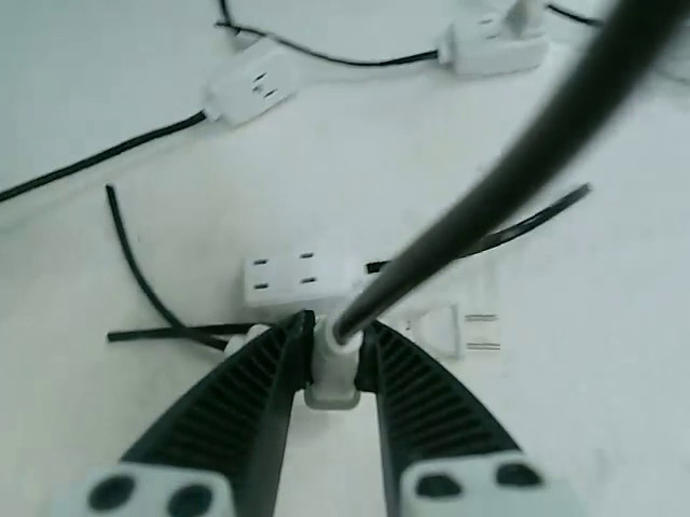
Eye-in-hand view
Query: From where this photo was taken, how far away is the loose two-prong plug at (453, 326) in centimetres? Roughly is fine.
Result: 21
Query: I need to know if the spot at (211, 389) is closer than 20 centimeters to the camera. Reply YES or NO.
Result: YES
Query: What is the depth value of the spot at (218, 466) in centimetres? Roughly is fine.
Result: 8
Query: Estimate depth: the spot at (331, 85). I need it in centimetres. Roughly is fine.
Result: 28
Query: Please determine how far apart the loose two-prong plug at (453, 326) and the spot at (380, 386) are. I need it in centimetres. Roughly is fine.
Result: 12
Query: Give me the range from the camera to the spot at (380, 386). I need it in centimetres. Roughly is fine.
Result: 11
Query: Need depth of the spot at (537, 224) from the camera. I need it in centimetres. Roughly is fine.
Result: 22
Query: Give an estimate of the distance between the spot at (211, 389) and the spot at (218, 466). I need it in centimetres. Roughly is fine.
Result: 2
